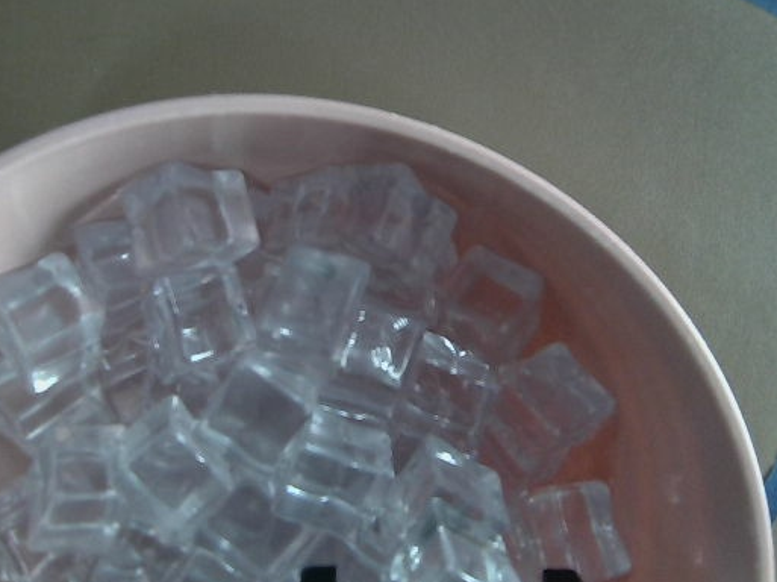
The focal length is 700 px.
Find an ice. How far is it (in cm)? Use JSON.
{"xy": [46, 328], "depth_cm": 16.9}
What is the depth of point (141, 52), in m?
0.223
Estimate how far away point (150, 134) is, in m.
0.135
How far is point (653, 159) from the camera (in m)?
0.227
